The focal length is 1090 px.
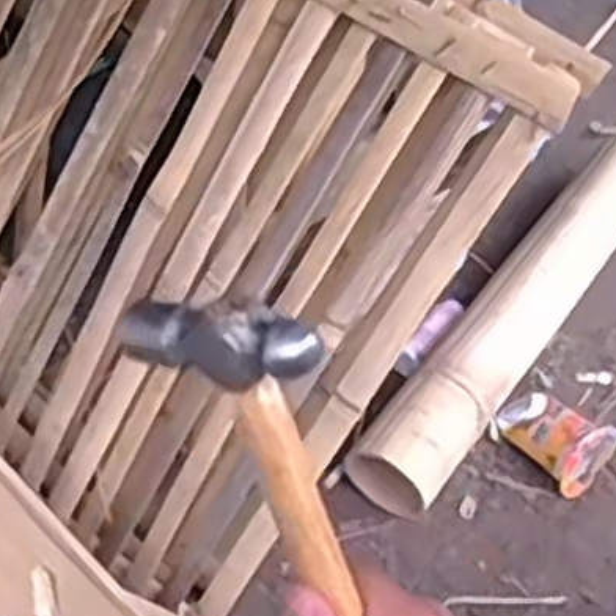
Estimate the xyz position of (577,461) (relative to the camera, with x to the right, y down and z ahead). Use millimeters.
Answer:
(226, 128, 940)

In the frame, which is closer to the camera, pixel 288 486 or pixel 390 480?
pixel 288 486

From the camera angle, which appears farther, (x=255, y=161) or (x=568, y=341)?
(x=568, y=341)

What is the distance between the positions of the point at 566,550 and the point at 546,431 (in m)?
0.102

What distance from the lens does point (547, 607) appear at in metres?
0.895

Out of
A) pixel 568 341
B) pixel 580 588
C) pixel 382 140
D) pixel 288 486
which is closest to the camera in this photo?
pixel 288 486

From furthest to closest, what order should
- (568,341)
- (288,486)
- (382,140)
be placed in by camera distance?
(568,341)
(382,140)
(288,486)

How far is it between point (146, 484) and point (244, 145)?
10.86 inches

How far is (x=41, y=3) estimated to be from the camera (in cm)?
81.0

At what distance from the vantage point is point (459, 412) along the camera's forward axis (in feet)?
3.022

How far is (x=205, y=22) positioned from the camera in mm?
767

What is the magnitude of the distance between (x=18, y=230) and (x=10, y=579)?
0.299 m

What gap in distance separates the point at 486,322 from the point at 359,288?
274mm

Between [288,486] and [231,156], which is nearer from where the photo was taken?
[288,486]

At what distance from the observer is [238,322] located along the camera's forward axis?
0.365 meters

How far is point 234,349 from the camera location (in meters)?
0.364

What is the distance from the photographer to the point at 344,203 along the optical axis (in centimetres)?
74.3

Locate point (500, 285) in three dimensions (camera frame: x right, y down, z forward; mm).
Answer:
(181, -22, 1036)

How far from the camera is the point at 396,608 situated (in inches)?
17.64

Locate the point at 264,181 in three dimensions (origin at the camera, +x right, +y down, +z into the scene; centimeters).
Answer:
(-3.1, -8.9, 76.5)

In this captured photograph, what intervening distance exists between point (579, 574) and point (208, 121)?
48.1 centimetres

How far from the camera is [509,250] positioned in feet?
3.694

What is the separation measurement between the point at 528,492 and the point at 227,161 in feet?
1.338
